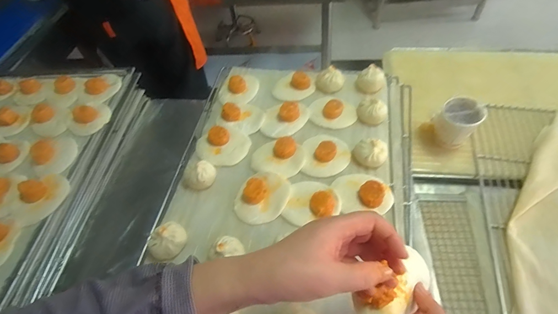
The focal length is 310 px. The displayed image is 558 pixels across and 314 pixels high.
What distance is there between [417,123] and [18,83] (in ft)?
3.24

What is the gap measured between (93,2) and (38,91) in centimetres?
36.6

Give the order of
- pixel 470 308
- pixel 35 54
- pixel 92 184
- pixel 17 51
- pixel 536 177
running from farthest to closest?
pixel 35 54
pixel 17 51
pixel 92 184
pixel 536 177
pixel 470 308

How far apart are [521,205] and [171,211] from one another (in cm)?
60.0

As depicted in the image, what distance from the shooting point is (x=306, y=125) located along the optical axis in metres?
0.64

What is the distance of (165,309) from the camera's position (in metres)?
0.25

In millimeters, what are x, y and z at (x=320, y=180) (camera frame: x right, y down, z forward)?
(74, 42, 557)

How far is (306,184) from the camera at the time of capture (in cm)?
54.9

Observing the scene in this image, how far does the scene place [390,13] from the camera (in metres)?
2.26

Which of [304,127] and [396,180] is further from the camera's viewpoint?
[304,127]

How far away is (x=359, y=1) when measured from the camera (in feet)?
8.13

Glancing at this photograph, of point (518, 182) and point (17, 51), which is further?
point (17, 51)

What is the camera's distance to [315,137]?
611mm

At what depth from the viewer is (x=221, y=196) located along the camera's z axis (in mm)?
555

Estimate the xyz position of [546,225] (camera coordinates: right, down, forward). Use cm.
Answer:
(44.0, 11.2, 51.7)

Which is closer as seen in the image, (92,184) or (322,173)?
(322,173)

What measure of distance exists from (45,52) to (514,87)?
1.44m

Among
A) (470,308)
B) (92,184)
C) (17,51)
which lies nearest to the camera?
(470,308)

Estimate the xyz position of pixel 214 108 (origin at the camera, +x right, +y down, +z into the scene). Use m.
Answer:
(-0.142, -0.108, 0.694)

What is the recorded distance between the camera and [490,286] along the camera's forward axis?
483mm

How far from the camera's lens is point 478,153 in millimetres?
626

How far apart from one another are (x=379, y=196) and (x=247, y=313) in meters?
0.26

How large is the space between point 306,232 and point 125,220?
0.51 metres
